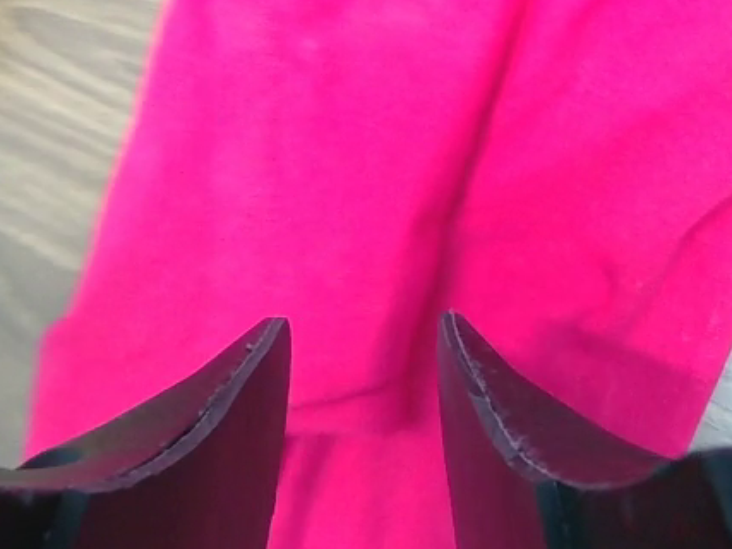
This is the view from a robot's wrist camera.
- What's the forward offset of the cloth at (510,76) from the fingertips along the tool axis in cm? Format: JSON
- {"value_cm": 8.9}
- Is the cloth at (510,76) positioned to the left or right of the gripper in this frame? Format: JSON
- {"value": "right"}
